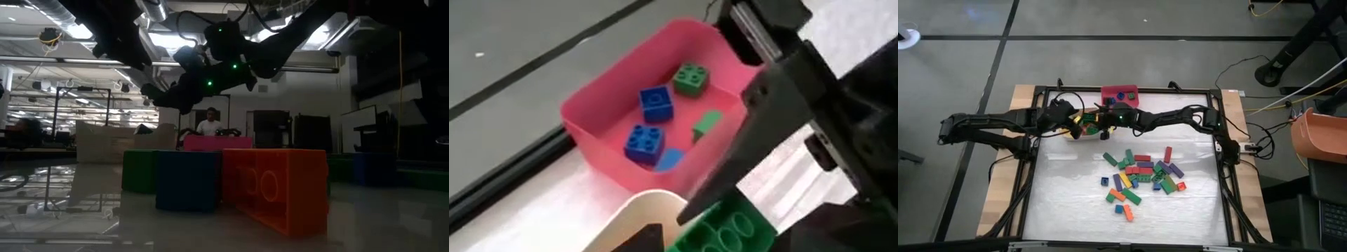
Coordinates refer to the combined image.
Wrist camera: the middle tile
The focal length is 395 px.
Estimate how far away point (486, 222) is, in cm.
35.8
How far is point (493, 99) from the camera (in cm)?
169.9
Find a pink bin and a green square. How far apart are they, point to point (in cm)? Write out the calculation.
Pink bin: at (610, 94), depth ≈ 38.7 cm
Green square: at (691, 77), depth ≈ 43.0 cm
Offset across the image ≈ 8.6 cm
Depth offset = 43.0 - 38.7 = 4.3 cm
Distance = sqrt(offset across the image^2 + depth offset^2) = sqrt(8.6^2 + 4.3^2) = 9.6 cm
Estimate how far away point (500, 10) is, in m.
2.106
